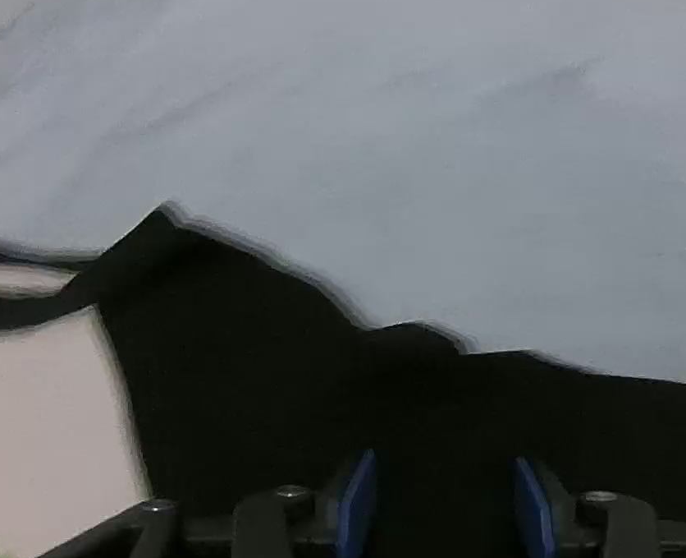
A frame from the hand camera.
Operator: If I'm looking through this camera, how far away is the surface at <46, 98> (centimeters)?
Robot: 42.5 cm
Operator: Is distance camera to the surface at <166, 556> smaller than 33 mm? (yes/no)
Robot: no
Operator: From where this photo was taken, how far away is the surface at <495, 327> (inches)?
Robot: 7.4 in
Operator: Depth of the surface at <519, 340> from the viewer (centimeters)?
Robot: 18.2 cm
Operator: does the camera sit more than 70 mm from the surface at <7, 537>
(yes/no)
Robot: yes
